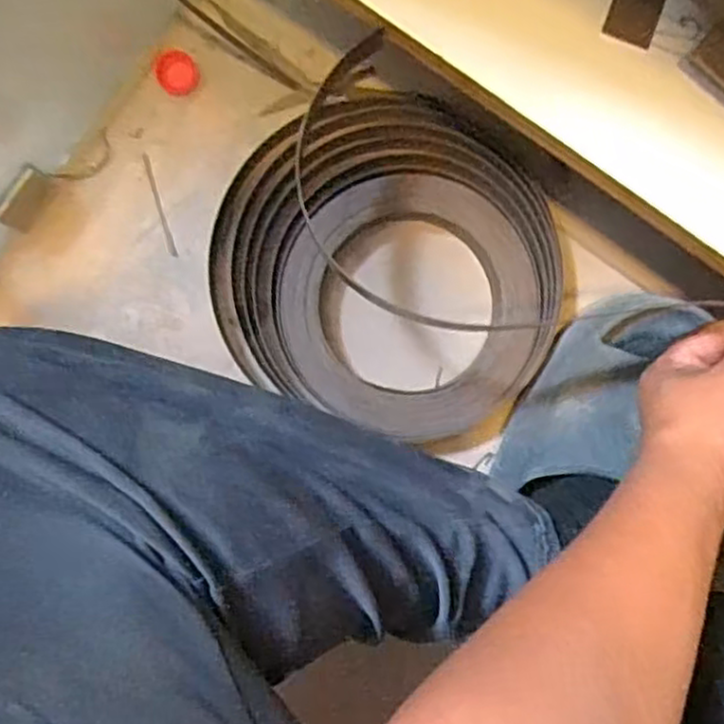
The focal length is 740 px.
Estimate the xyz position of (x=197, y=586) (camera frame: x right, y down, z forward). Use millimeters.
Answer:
(-55, 74, 247)

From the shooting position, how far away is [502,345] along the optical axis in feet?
1.719

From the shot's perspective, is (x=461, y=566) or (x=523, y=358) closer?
(x=461, y=566)

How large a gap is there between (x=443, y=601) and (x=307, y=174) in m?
0.294

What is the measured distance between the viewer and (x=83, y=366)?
0.270 meters

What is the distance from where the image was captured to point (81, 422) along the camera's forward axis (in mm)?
243

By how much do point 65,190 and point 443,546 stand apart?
0.376m

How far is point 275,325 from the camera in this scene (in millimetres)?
520

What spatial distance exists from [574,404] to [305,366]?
0.185 meters

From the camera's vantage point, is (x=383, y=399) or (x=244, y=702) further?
(x=383, y=399)

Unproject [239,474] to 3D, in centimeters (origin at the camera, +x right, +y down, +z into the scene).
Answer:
(-4.6, 4.2, 27.7)

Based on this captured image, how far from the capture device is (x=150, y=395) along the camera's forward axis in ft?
0.908

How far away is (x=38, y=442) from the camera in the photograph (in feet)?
0.748

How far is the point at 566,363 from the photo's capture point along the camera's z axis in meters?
0.524

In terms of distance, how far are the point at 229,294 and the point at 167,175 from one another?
0.106 metres

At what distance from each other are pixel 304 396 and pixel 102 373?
252 mm

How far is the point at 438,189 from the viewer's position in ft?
1.714

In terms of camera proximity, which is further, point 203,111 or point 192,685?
point 203,111

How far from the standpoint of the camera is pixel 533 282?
0.525 metres

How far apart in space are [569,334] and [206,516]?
0.347 m

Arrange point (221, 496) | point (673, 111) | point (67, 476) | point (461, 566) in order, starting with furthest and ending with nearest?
point (673, 111) > point (461, 566) > point (221, 496) > point (67, 476)

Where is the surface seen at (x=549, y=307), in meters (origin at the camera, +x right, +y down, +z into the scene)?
(0.132, -0.039, 0.526)

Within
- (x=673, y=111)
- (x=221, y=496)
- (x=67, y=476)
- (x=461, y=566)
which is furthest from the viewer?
(x=673, y=111)
